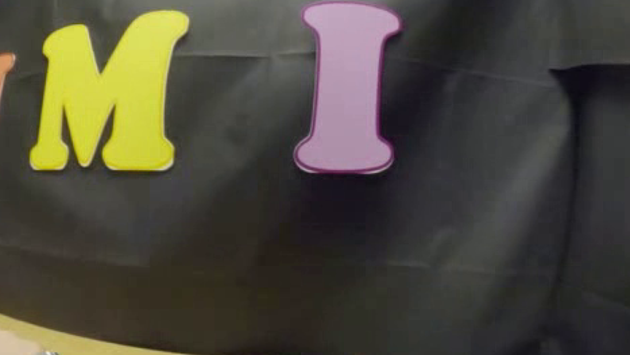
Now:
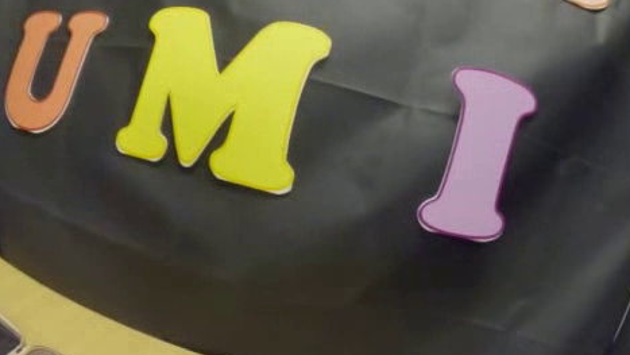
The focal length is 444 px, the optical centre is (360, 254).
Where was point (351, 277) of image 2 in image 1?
[237, 245]
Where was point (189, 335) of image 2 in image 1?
[107, 334]
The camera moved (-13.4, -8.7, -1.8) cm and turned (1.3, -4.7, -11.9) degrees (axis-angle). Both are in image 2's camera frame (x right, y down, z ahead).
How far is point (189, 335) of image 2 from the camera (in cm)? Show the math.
Same point in image 1: (107, 334)
Lens distortion: too large to triangulate
Depth ≈ 85.2 cm
